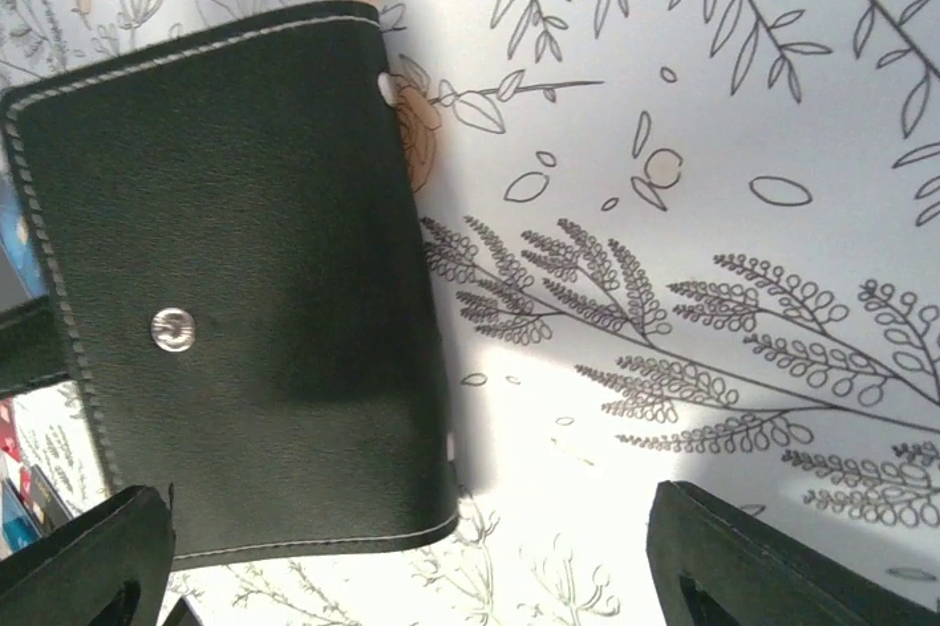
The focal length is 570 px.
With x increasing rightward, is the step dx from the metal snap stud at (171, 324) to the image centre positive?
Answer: Yes
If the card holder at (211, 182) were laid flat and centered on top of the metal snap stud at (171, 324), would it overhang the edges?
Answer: Yes
